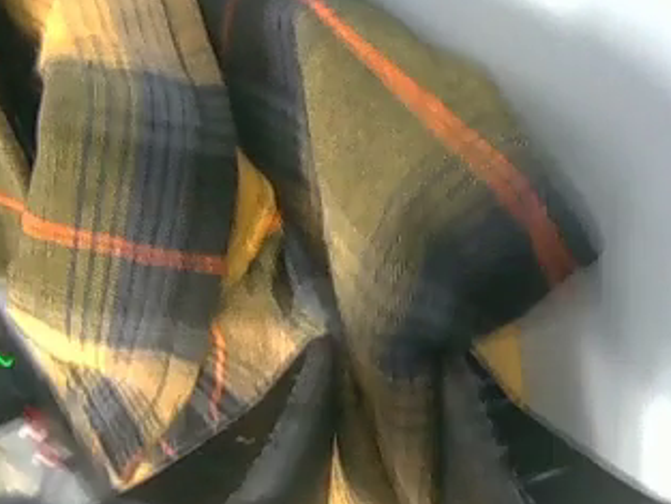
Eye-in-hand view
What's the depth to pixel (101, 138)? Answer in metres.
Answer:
0.179 metres
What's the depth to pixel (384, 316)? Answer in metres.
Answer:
0.130 metres
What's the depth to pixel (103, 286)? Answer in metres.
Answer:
0.183 metres
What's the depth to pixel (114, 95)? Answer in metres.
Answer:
0.178 metres
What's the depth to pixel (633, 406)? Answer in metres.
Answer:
0.154 metres
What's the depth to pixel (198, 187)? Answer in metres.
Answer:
0.177 metres
